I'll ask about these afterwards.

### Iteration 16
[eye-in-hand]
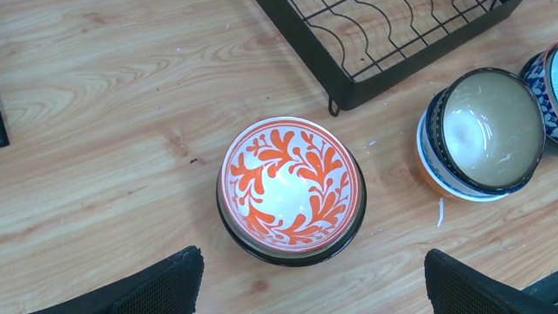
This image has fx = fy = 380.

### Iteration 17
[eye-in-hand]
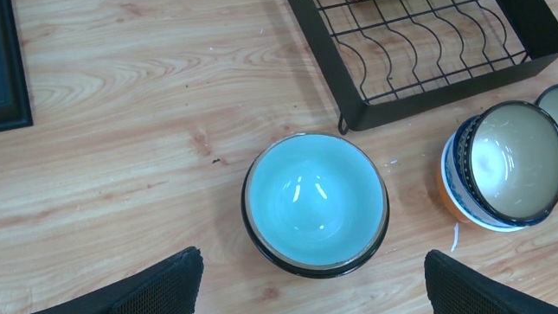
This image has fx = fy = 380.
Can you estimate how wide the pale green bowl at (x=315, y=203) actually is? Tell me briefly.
roughly 0.12 metres

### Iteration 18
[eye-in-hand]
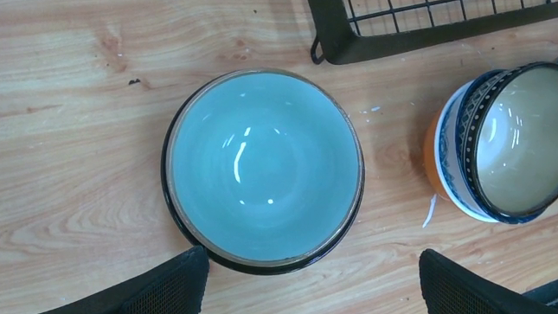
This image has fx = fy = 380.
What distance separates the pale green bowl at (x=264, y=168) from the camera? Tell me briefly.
Roughly 0.26 metres.
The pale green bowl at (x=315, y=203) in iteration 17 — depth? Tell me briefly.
It's roughly 0.35 metres from the lens.
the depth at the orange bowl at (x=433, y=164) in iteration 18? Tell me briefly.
Maybe 0.29 metres.
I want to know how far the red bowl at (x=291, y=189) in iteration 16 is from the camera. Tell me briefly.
Its depth is about 0.35 metres.
